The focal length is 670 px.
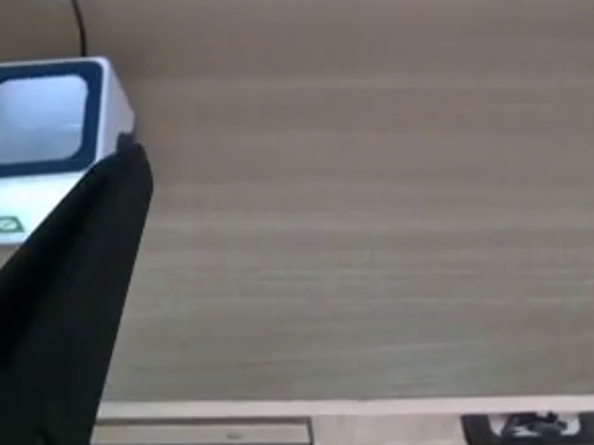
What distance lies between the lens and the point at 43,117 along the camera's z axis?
0.450 m

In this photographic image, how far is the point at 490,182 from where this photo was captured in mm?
478

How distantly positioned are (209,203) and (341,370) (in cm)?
15.5

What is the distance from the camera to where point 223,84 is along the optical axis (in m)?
0.544

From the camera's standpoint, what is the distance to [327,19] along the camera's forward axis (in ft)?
1.911

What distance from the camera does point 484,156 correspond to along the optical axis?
0.493 meters

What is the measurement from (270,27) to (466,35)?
0.171 meters

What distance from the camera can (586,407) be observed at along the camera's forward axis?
408mm

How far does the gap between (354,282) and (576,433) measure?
19.3cm

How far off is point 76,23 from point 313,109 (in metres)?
0.234

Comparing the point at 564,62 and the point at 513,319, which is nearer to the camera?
the point at 513,319

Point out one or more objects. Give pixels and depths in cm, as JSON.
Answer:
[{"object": "scanner", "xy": [31, 137], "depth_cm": 44.3}]

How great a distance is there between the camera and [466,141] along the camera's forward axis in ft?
1.642

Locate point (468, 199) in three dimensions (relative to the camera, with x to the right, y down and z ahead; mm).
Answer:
(125, -18, 472)

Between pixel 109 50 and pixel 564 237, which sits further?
pixel 109 50

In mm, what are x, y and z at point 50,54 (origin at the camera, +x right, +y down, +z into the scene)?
(-205, -143, 574)

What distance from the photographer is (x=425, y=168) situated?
487 millimetres
